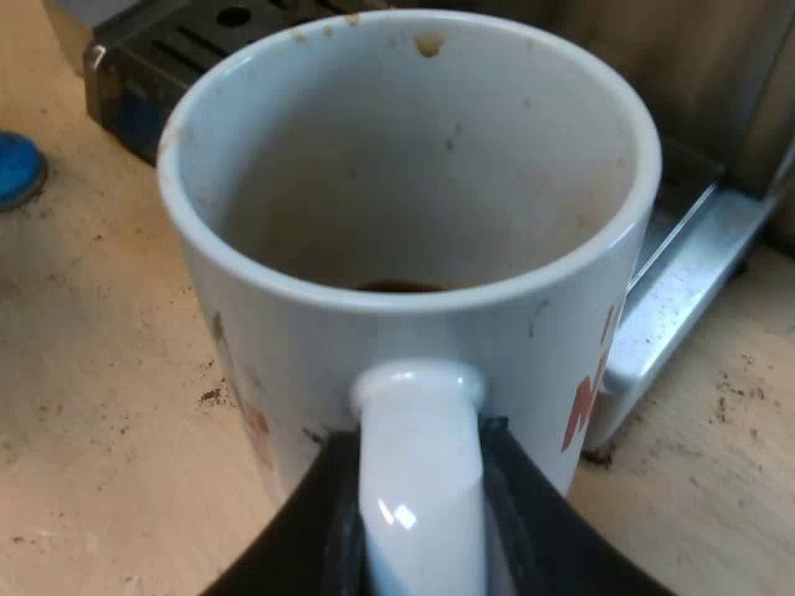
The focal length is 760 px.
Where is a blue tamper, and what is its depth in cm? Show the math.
Position in the image: (15, 168)
Endpoints: (24, 135), (24, 203)
Apparent span = 203 - 135 = 68 px
True span ≈ 3.6 cm
Distance = focal length × true span / apparent span = 760 × 3.6 / 68 = 40.2 cm
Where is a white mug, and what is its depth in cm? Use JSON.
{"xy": [298, 348], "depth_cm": 10.9}
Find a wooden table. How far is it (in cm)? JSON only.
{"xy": [99, 410], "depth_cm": 34.1}
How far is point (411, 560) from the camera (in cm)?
8.8
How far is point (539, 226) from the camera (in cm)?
16.4
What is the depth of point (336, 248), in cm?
18.1
